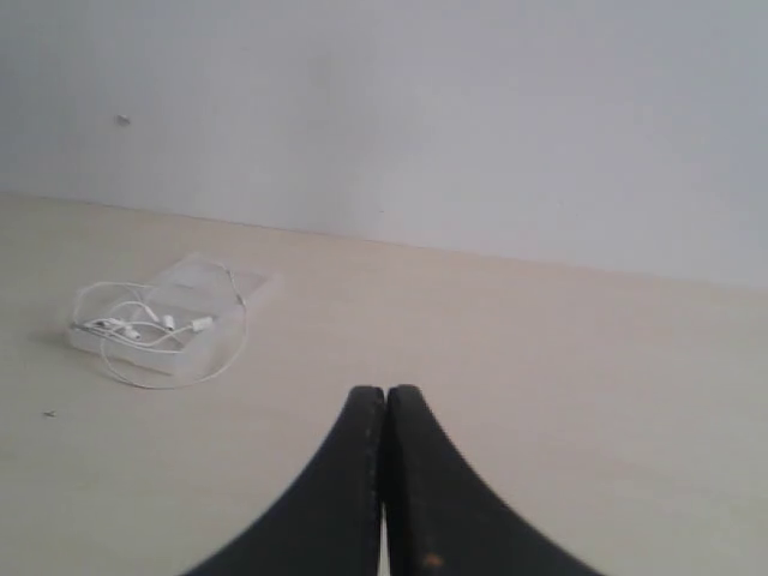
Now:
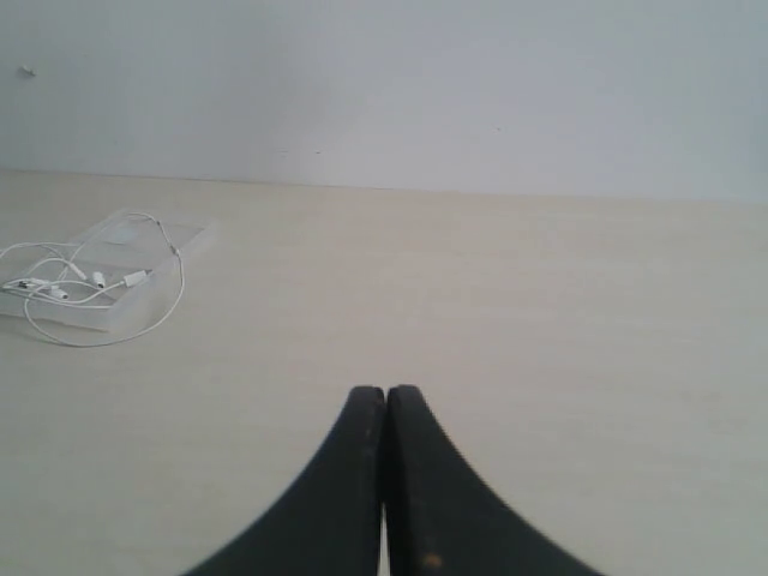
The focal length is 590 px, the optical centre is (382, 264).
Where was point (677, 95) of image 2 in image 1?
[747, 185]
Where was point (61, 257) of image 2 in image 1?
[138, 300]
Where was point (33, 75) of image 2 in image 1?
[128, 122]
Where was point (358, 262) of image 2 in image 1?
[412, 326]
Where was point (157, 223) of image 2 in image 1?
[226, 270]
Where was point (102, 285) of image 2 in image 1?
[172, 328]
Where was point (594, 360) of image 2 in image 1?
[646, 456]
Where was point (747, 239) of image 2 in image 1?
out of view
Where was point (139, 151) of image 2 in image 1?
[215, 198]
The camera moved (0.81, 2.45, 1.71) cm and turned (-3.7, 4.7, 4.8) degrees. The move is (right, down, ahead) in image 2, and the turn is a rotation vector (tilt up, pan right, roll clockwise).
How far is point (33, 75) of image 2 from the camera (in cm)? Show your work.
Same point in image 1: (128, 122)
Lens distortion: small
Corrected for the turn = (128, 122) rotated by (3.7, -4.7, -4.8) degrees = (50, 100)
Parallax in y = 100 - 75 = 25 px
Pixels from centre = 100 - 264 = -164 px
Depth = (focal length * move down - pixels from centre * move ahead) / parallax = (590 * 2.45 - (-164) * 1.71) / 25 = (1445.5 - (-280.44)) / 25 = 1725.94 / 25 = 69.0 cm
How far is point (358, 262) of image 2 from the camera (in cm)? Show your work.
Same point in image 1: (412, 326)
Lens distortion: small
Corrected for the turn = (412, 326) rotated by (3.7, -4.7, -4.8) degrees = (367, 287)
Parallax in y = 287 - 262 = 25 px
Pixels from centre = 287 - 264 = 23 px
Depth = (focal length * move down - pixels from centre * move ahead) / parallax = (590 * 2.45 - 23 * 1.71) / 25 = (1445.5 - 39.33) / 25 = 1406.17 / 25 = 56.2 cm
